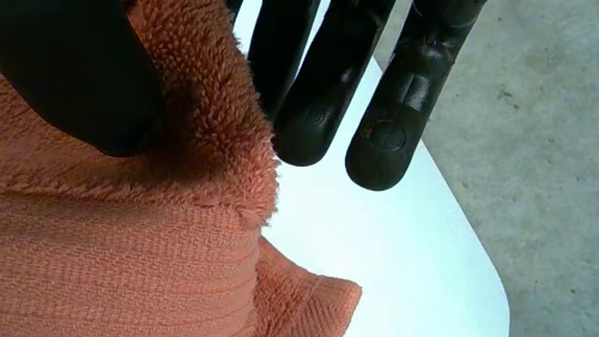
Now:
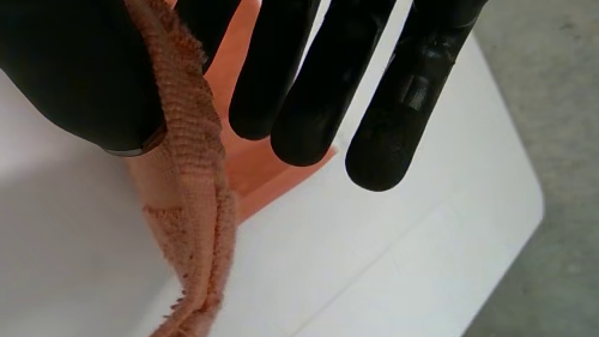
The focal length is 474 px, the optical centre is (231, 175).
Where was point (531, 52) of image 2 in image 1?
[469, 124]
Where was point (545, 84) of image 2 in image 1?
[489, 159]
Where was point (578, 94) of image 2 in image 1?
[525, 167]
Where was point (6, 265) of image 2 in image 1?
out of view
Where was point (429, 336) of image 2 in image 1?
out of view
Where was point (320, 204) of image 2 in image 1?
out of view
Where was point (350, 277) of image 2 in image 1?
out of view
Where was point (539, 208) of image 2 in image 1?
[503, 299]
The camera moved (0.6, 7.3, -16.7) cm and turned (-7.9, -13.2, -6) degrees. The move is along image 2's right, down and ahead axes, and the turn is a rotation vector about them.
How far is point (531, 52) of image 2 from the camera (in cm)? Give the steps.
Match in image 1: (469, 124)
Lens distortion: small
With the camera's turn undone = (469, 124) rotated by (7.9, 13.2, 6) degrees = (644, 79)
Disparity in x = 644 − 531 = 113 px
Pixels from centre = 644 − 231 = 413 px
Depth = (focal length × move right − pixels from centre × move ahead) ÷ disparity = (474 × 0.6 − 413 × (-16.7)) ÷ 113 = (284.4 − (-6897.1)) ÷ 113 = 7181.5 ÷ 113 = 63.6 cm
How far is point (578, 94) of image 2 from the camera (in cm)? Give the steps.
Match in image 1: (525, 167)
Lens distortion: small
With the camera's turn undone = (525, 167) rotated by (7.9, 13.2, 6) degrees = (711, 137)
Disparity in x = 711 − 578 = 133 px
Pixels from centre = 711 − 231 = 480 px
Depth = (focal length × move right − pixels from centre × move ahead) ÷ disparity = (474 × 0.6 − 480 × (-16.7)) ÷ 133 = (284.4 − (-8016)) ÷ 133 = 8300.4 ÷ 133 = 62.4 cm
